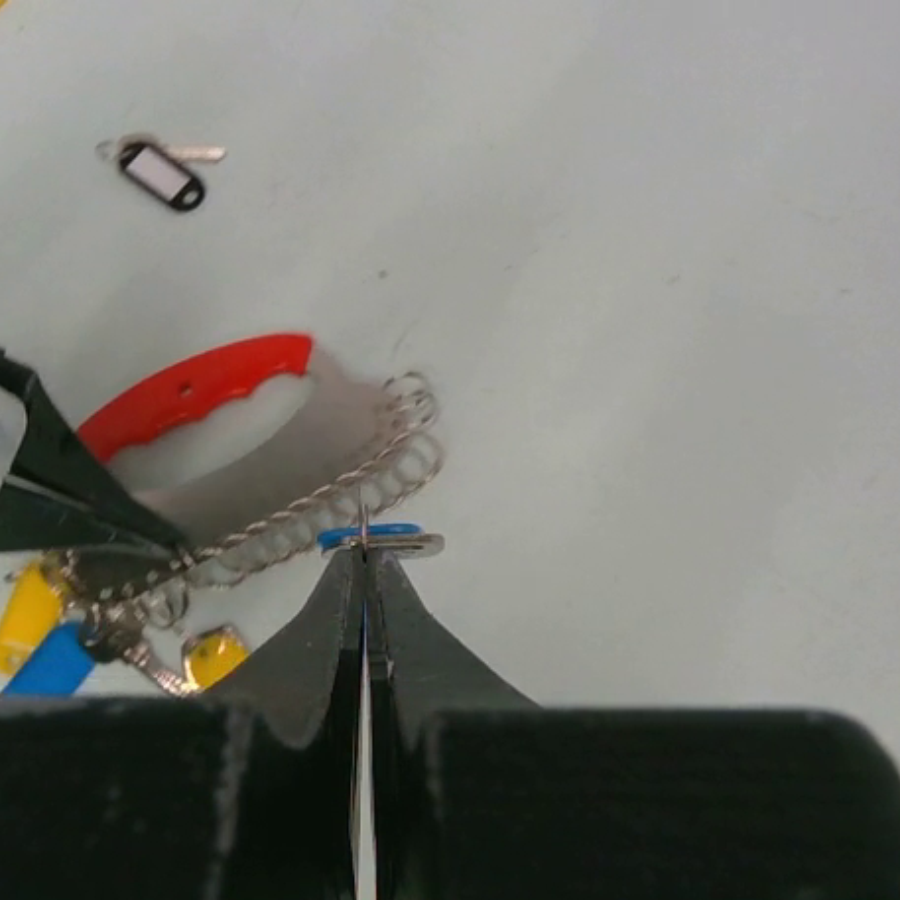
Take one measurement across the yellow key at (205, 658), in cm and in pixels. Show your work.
Physical span ≈ 2.4 cm
Opposite edges: (185, 669), (240, 642)
Span in the image = √((240 - 185)² + (669 - 642)²) = 61 px
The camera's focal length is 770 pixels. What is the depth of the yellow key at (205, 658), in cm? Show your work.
Depth = focal length × physical span / span in the image = 770 × 2.4 / 61 = 30.3 cm
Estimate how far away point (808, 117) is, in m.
0.375
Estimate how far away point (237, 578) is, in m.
0.314
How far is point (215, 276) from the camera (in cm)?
35.5
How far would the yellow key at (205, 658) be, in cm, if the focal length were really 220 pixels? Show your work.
Depth = focal length × physical span / span in the image = 220 × 2.4 / 61 = 8.7 cm
